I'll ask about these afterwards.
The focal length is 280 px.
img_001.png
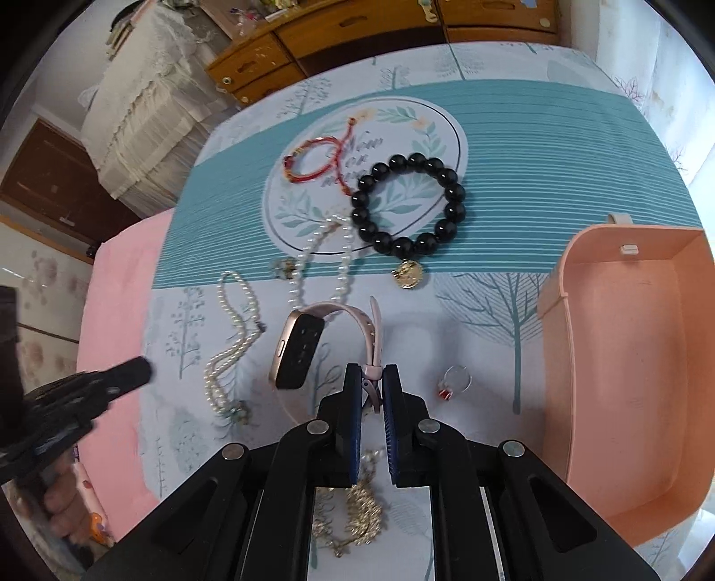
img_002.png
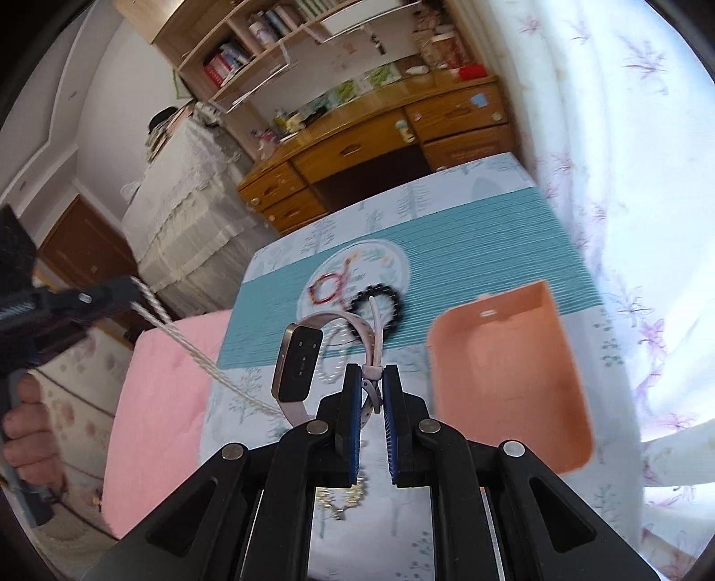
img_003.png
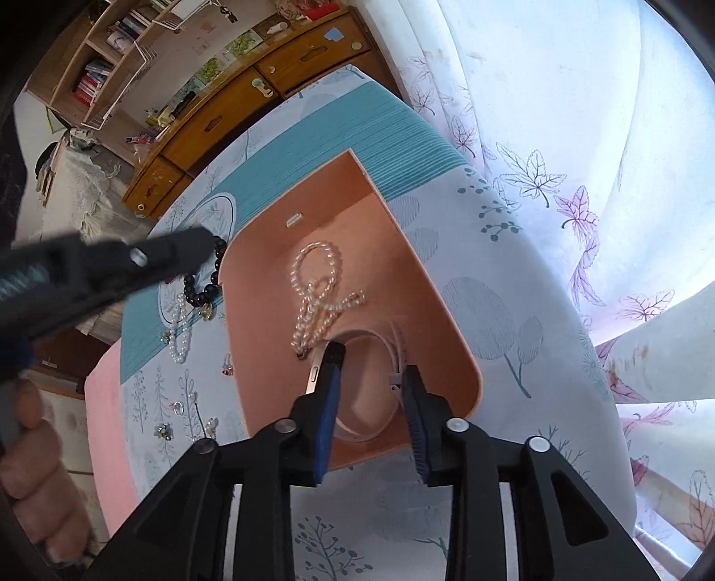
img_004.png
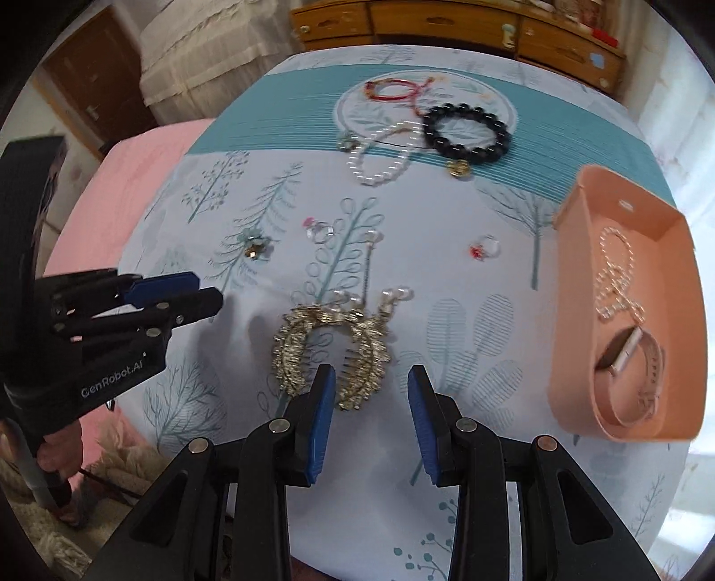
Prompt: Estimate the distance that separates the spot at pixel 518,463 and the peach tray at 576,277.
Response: roughly 11.7 cm

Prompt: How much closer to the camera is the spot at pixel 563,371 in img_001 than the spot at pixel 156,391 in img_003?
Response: 18.2 cm

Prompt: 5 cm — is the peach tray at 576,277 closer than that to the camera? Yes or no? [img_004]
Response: no

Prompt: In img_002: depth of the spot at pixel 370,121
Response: roughly 79.7 cm

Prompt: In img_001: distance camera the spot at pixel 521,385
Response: roughly 13.6 cm

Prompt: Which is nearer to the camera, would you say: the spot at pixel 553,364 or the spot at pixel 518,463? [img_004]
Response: the spot at pixel 518,463

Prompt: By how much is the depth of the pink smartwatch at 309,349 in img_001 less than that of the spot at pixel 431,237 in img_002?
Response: 26.1 cm

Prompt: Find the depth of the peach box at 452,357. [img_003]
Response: roughly 14.6 cm

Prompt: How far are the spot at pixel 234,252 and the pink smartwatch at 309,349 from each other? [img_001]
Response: roughly 17.1 cm

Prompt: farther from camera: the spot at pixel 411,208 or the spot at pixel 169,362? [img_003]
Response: the spot at pixel 169,362

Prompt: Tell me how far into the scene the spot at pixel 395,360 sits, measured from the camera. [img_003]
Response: roughly 15.5 cm

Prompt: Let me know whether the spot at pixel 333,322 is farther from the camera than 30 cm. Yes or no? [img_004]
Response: no

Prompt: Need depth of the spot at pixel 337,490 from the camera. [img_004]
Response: roughly 13.6 cm

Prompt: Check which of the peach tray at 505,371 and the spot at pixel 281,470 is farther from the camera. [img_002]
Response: the peach tray at 505,371

